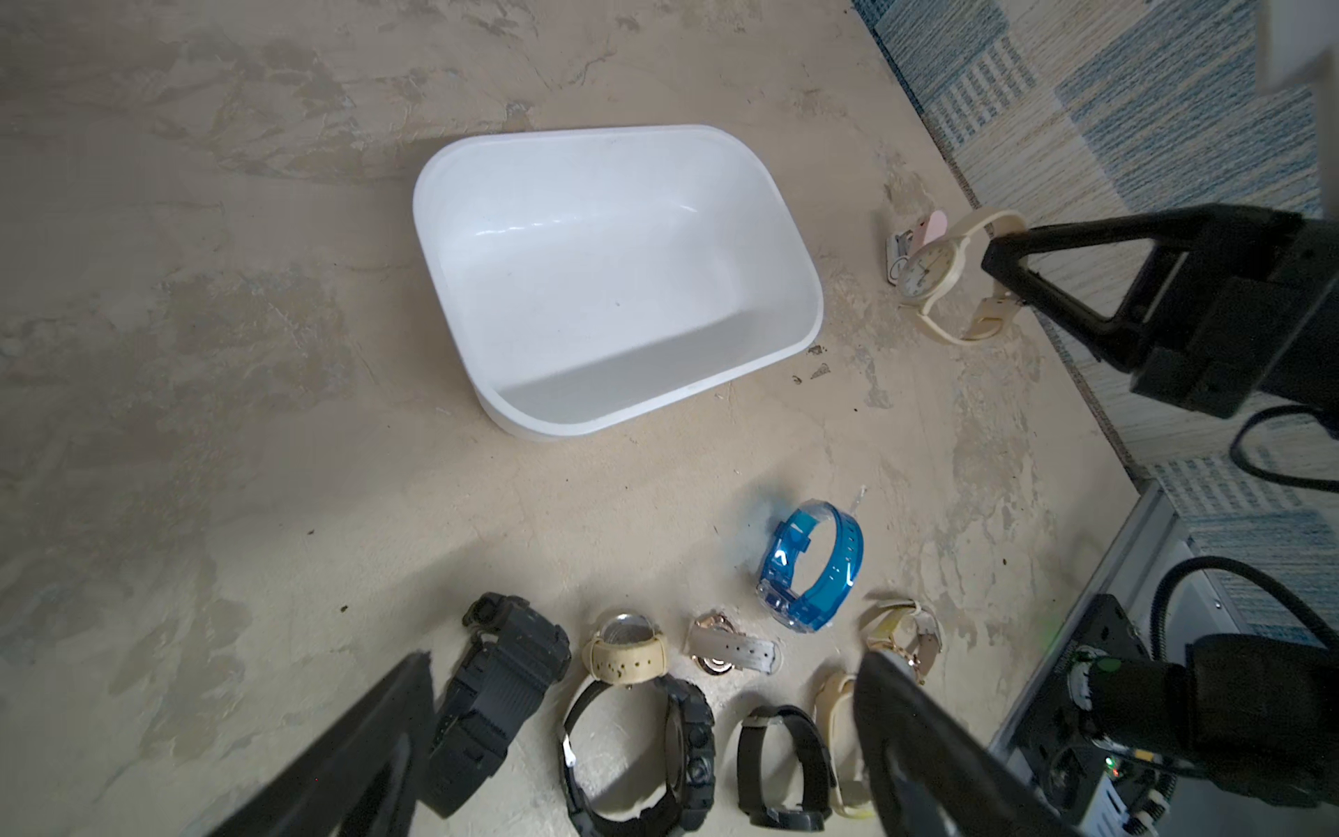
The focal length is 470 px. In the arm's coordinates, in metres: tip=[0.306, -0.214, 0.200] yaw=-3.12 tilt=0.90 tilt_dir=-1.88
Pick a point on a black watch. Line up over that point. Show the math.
Black watch: at (513, 664)
Going straight down, the gripper lands at: (537, 632)
Gap right in the image ≈ -0.010 m
Gap up in the image ≈ -0.010 m
Image right, in the arm's axes = (cos(yaw), sin(yaw)) = (cos(-3.12), sin(-3.12)) = (-1.000, -0.022)
Image up, in the arm's axes = (-sin(yaw), cos(yaw)) = (0.022, -1.000)
Move = gap right · image right + gap up · image up = -0.010 · (-1.000, -0.022) + (-0.010) · (0.022, -1.000) = (0.010, 0.010) m
Target = tip + move = (0.306, -0.214) + (0.010, 0.010) = (0.316, -0.204) m
Length of the move = √(0.010² + 0.010²) = 0.014 m
Lined up to begin with (within 0.02 m)? 0.014 < 0.02, so yes
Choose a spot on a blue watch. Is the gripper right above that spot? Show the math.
Blue watch: at (802, 612)
Going straight down, the gripper lands at: (537, 632)
Gap right in the image ≈ 0.153 m
Gap up in the image ≈ 0.006 m
Image right, in the arm's axes = (cos(yaw), sin(yaw)) = (cos(-3.12), sin(-3.12)) = (-1.000, -0.022)
Image up, in the arm's axes = (-sin(yaw), cos(yaw)) = (0.022, -1.000)
Move = gap right · image right + gap up · image up = 0.153 · (-1.000, -0.022) + 0.006 · (0.022, -1.000) = (-0.153, -0.009) m
Target = tip + move = (0.306, -0.214) + (-0.153, -0.009) = (0.153, -0.223) m
Length of the move = √((-0.153)² + (-0.009)²) = 0.153 m
Lined up (within 0.02 m)? 0.153 ≥ 0.02, so no
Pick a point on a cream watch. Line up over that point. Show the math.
Cream watch: at (992, 315)
Going straight down, the gripper lands at: (537, 632)
Gap right in the image ≈ 0.220 m
Gap up in the image ≈ 0.148 m
Image right, in the arm's axes = (cos(yaw), sin(yaw)) = (cos(-3.12), sin(-3.12)) = (-1.000, -0.022)
Image up, in the arm's axes = (-sin(yaw), cos(yaw)) = (0.022, -1.000)
Move = gap right · image right + gap up · image up = 0.220 · (-1.000, -0.022) + 0.148 · (0.022, -1.000) = (-0.217, -0.153) m
Target = tip + move = (0.306, -0.214) + (-0.217, -0.153) = (0.089, -0.367) m
Length of the move = √((-0.217)² + (-0.153)²) = 0.266 m
Lined up to begin with (within 0.02 m)? 0.266 ≥ 0.02, so no
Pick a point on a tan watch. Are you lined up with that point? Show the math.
Tan watch: at (625, 658)
Going straight down, the gripper lands at: (537, 632)
Gap right in the image ≈ 0.043 m
Gap up in the image ≈ -0.011 m
Image right, in the arm's axes = (cos(yaw), sin(yaw)) = (cos(-3.12), sin(-3.12)) = (-1.000, -0.022)
Image up, in the arm's axes = (-sin(yaw), cos(yaw)) = (0.022, -1.000)
Move = gap right · image right + gap up · image up = 0.043 · (-1.000, -0.022) + (-0.011) · (0.022, -1.000) = (-0.043, 0.010) m
Target = tip + move = (0.306, -0.214) + (-0.043, 0.010) = (0.263, -0.204) m
Length of the move = √((-0.043)² + 0.010²) = 0.044 m
Lined up (within 0.02 m)? 0.044 ≥ 0.02, so no
